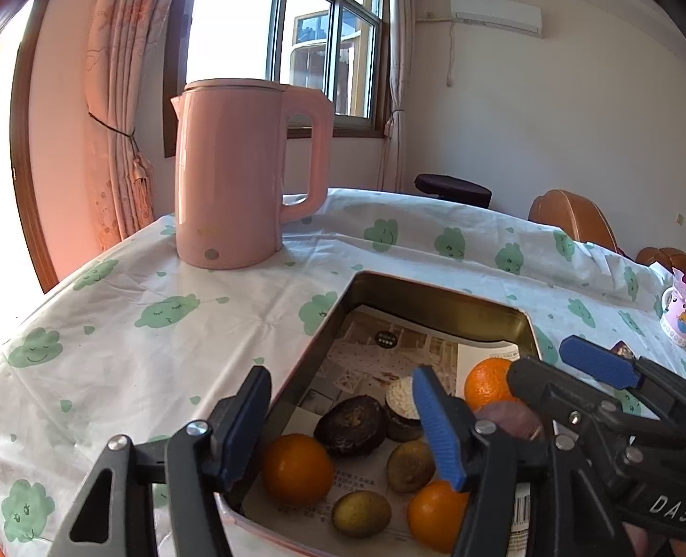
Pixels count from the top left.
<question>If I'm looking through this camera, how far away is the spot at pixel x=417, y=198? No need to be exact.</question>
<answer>About 0.42 m.</answer>
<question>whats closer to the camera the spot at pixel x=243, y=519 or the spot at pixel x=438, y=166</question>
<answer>The spot at pixel x=243, y=519.</answer>
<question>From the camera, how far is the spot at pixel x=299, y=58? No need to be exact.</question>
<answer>About 1.27 m.</answer>
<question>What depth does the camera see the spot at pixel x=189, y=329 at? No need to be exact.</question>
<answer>About 0.22 m.</answer>
